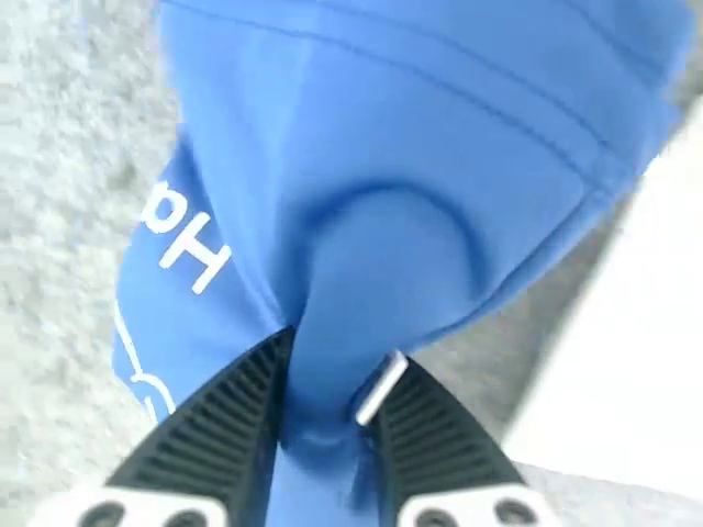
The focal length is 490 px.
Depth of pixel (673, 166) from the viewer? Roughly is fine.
7in
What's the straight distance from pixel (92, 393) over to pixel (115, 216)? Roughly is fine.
3in
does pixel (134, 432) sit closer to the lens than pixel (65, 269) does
No
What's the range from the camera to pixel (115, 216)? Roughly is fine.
7in
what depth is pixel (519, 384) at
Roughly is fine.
9in
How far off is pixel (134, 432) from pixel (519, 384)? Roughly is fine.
7in
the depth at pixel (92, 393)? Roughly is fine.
9in
